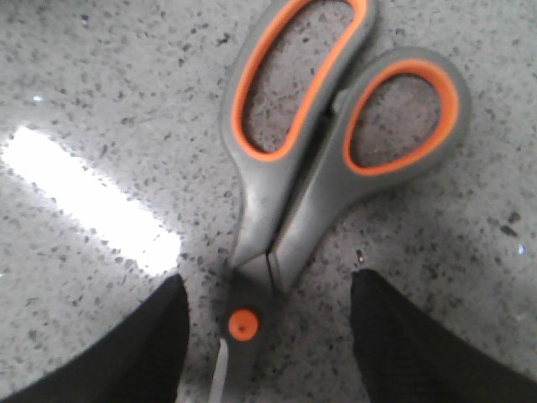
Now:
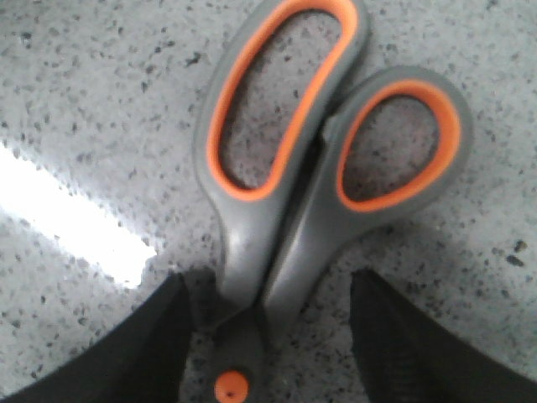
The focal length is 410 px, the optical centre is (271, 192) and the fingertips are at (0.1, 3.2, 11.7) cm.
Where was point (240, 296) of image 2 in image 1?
[254, 243]
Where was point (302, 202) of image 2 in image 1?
[313, 165]
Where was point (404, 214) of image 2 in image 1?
[405, 180]
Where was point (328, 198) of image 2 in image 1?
[336, 161]
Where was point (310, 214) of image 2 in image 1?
[319, 174]
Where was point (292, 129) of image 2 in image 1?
[307, 100]
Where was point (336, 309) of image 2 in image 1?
[340, 264]
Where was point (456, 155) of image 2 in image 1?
[455, 128]
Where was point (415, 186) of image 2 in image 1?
[416, 155]
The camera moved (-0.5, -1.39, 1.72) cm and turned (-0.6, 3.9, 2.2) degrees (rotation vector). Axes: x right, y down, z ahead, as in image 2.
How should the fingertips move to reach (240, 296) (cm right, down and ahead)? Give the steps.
Match in image 1: (254, 243)
Lens distortion: small
With the camera's turn undone = (254, 243) rotated by (0.6, -3.9, -2.2) degrees = (228, 240)
Parallax in y = 240 − 296 = -56 px
Pixels from centre = 240 − 192 = 48 px
Depth = (focal length × move down − pixels from centre × move ahead) ÷ parallax = (410 × (-1.39) − 48 × 1.72) ÷ (-56) = (-569.9 − 82.56) ÷ (-56) = -652.46 ÷ (-56) = 11.7 cm
Right of the camera = (x − centre x) × depth ÷ focal length = (240 − 271) × 11.7 ÷ 410 = -0.9 cm
Down from the camera = (y − centre y) × depth ÷ focal length = (296 − 192) × 11.7 ÷ 410 = 3.0 cm
Offset = (right, down, depth) − fingertips = (-0.9, 3.0, 11.7) − (0.1, 3.2, 11.7) = (-1.0, -0.2, 0.0) cm
Would closing now pinch that exact spot? yes
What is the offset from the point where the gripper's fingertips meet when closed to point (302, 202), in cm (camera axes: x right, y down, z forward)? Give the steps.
Match in image 1: (313, 165)
Lens distortion: small
With the camera's turn undone = (313, 165) rotated by (0.6, -3.9, -2.2) degrees = (284, 160)
Parallax in y = 160 − 202 = -42 px
Pixels from centre = 160 − 192 = -32 px
Depth = (focal length × move down − pixels from centre × move ahead) ÷ parallax = (410 × (-1.39) − (-32) × 1.72) ÷ (-42) = (-569.9 − (-55.04)) ÷ (-42) = -514.86 ÷ (-42) = 12.3 cm
Right of the camera = (x − centre x) × depth ÷ focal length = (302 − 271) × 12.3 ÷ 410 = 0.9 cm
Down from the camera = (y − centre y) × depth ÷ focal length = (202 − 192) × 12.3 ÷ 410 = 0.3 cm
Offset = (right, down, depth) − fingertips = (0.9, 0.3, 12.3) − (0.1, 3.2, 11.7) = (0.8, -2.9, 0.6) cm
Would closing now pinch that exact spot? no
